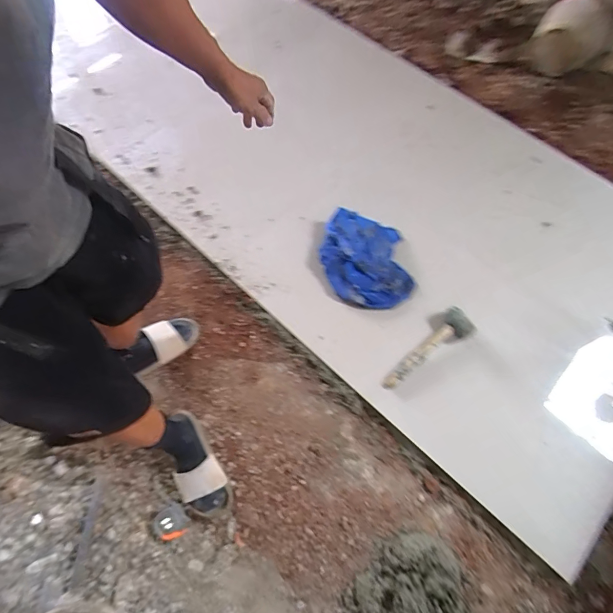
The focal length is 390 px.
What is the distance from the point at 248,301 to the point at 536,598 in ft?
3.412

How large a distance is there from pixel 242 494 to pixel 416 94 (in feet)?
5.240

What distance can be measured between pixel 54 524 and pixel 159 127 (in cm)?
127.9

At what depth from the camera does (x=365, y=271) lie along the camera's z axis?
1187 millimetres

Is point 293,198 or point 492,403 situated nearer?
point 492,403

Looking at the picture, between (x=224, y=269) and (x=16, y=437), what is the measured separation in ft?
2.306

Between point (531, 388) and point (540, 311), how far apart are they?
25.1cm

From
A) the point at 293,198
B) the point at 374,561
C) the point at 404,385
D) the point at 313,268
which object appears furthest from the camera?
the point at 293,198

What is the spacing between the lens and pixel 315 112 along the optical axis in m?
1.755

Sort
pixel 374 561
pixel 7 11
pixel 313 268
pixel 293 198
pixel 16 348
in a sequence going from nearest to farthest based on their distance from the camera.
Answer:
pixel 7 11 → pixel 16 348 → pixel 374 561 → pixel 313 268 → pixel 293 198

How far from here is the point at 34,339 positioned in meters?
0.473

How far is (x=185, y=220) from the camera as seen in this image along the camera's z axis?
129.2 centimetres

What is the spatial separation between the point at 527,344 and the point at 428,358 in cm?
32.8

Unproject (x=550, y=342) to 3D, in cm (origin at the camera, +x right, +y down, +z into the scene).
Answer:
(72.0, 10.6, 115.5)

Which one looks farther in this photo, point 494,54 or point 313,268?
point 494,54

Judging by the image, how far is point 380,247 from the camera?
1.202m

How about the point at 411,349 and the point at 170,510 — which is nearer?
the point at 170,510

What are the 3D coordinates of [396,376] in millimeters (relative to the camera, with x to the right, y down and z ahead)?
(249, 193, 1075)

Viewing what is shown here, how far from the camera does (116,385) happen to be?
2.063ft

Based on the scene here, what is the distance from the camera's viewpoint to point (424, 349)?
111.1cm

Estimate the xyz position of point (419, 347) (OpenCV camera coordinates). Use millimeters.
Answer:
(321, 118, 1115)

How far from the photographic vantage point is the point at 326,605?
0.896 m

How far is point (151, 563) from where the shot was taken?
2.979ft
